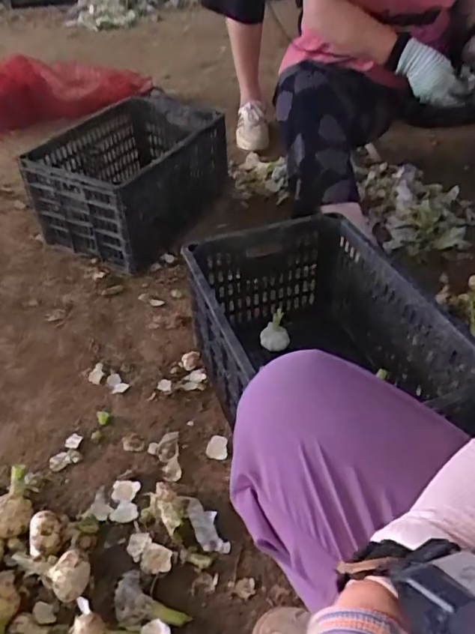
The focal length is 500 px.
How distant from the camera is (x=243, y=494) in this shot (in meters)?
0.359

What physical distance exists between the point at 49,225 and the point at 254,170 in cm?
64.0

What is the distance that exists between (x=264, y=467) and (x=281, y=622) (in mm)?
314

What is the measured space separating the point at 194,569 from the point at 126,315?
0.521 metres

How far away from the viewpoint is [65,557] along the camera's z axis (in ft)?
1.995

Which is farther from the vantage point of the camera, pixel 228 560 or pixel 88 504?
pixel 88 504

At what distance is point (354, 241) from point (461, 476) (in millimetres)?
607

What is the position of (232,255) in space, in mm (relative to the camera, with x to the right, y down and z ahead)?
(-9, -108, 878)

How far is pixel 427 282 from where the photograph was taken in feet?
3.777

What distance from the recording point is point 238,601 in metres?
0.619

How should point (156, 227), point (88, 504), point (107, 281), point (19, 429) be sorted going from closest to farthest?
point (88, 504), point (19, 429), point (107, 281), point (156, 227)

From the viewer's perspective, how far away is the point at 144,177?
1.156m

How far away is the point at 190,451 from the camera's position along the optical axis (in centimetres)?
78.8

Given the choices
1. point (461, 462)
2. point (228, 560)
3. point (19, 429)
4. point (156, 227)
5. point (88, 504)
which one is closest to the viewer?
point (461, 462)

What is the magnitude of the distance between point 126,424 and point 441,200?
98.8cm

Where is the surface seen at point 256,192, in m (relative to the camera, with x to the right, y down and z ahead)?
(0.054, -0.354, 1.406)

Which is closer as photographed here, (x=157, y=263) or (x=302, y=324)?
(x=302, y=324)

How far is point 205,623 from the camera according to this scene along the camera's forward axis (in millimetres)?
593

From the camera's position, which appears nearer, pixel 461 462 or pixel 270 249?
pixel 461 462

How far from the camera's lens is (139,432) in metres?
0.809

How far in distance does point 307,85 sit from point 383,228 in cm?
42.8

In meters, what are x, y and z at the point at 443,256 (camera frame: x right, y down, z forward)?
(0.494, -0.144, 1.185)

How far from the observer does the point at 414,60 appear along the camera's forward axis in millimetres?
1081
